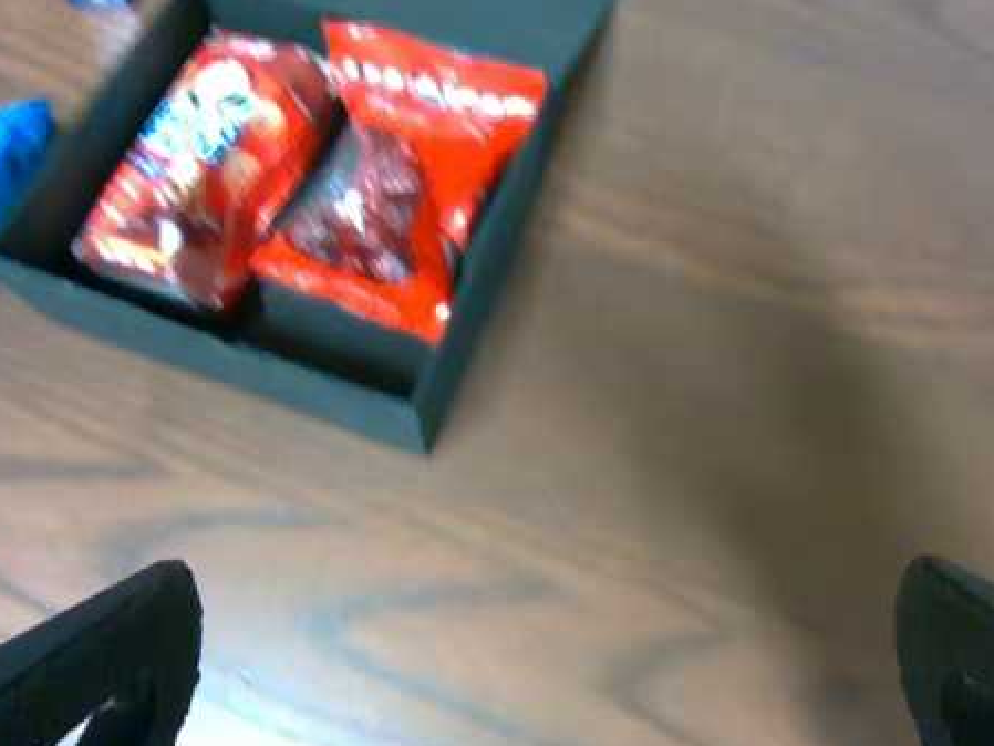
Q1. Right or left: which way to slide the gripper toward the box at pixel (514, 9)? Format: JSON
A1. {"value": "left"}

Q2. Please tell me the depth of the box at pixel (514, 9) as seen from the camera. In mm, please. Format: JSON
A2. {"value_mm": 460}

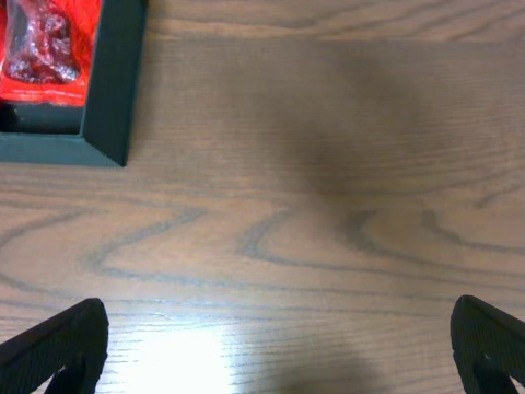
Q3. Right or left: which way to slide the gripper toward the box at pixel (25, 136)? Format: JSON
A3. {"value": "left"}

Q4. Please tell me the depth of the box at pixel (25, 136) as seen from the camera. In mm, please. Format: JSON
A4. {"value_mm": 255}

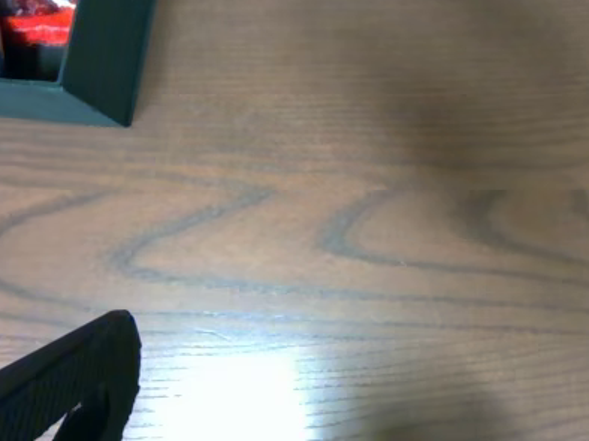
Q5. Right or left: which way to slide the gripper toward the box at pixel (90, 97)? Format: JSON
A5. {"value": "left"}

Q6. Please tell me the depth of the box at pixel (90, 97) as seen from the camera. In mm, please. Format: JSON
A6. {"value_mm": 283}

